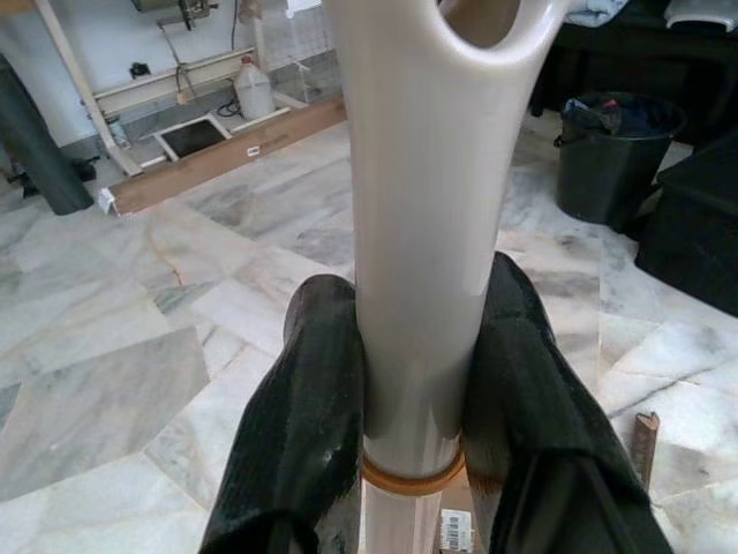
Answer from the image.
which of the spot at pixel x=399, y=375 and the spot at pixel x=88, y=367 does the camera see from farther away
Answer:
The spot at pixel x=88, y=367, I'd say.
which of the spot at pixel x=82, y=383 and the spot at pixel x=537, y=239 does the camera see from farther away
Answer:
The spot at pixel x=537, y=239, I'd say.
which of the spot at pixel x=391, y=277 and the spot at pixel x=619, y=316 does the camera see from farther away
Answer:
The spot at pixel x=619, y=316, I'd say.
